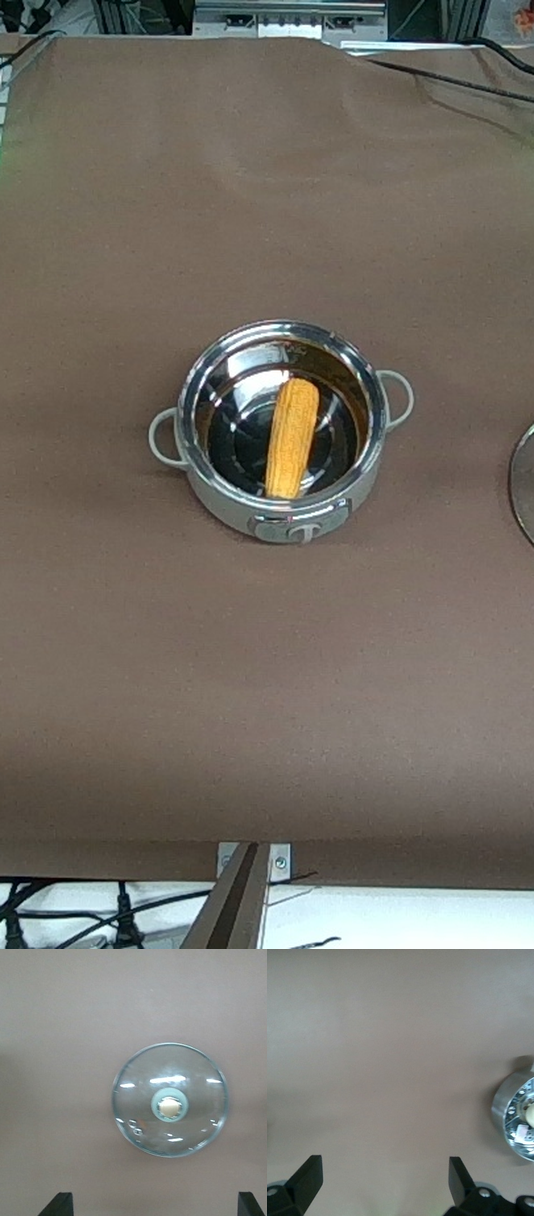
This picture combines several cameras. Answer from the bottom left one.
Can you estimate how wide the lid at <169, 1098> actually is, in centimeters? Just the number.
23.7

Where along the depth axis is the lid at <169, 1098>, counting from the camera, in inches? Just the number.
21.8

